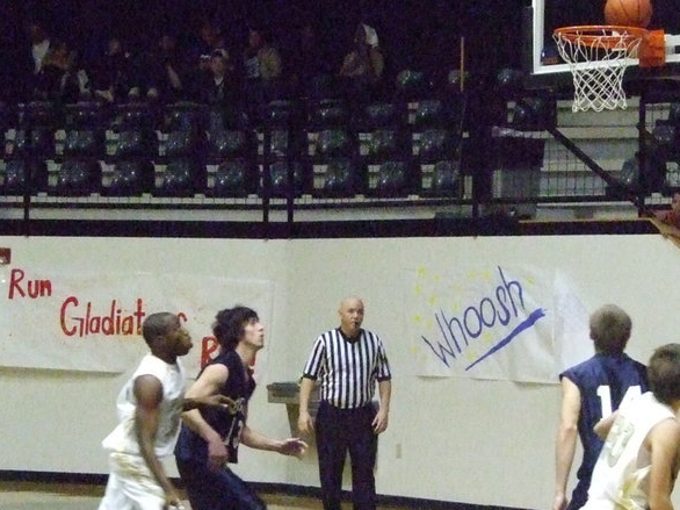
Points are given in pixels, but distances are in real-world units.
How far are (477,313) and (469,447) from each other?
4.03 feet

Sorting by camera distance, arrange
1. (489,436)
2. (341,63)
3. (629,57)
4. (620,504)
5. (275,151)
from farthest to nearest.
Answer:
(341,63) → (275,151) → (489,436) → (629,57) → (620,504)

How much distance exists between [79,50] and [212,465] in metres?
15.9

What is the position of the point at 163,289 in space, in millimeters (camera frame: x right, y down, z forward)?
(-1787, 352, 19685)

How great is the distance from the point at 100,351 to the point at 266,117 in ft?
9.64

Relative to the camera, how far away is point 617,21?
1229 cm

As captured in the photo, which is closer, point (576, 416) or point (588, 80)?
point (576, 416)

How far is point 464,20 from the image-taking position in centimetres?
2457

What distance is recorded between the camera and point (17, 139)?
2168cm

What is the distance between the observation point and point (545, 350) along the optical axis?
55.6 ft

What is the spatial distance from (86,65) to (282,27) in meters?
2.62

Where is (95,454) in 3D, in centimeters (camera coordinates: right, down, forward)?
(-253, 207, 2016)

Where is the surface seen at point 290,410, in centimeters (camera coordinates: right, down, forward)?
(-48, 150, 1884)

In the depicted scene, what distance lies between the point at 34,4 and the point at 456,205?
1020 cm

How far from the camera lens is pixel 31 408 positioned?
66.5 ft

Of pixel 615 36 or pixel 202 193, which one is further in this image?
pixel 202 193

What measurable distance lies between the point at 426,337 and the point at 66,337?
4.11m

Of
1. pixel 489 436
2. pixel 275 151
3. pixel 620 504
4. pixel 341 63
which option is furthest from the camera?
pixel 341 63

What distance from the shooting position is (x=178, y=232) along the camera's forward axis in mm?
19678

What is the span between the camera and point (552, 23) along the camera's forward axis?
43.0ft

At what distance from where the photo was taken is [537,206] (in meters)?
17.8

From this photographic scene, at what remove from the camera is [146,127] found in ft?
70.4

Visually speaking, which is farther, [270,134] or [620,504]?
[270,134]
